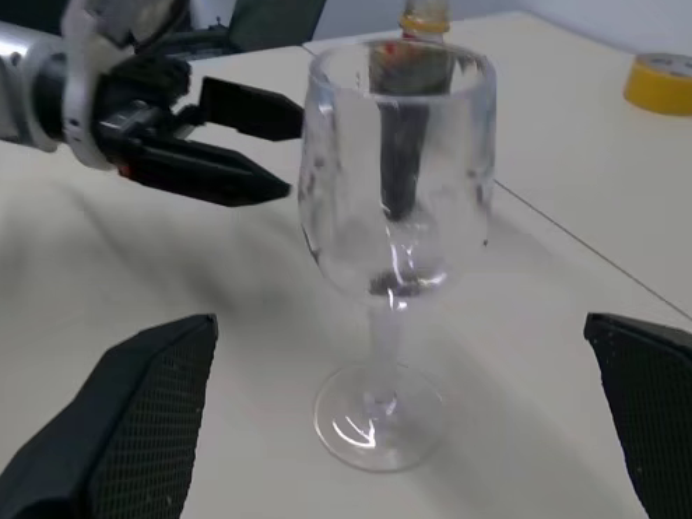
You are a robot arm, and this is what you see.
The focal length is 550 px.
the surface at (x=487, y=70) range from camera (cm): 18.8
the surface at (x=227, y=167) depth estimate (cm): 27.2
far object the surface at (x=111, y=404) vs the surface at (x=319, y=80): surface at (x=319, y=80)
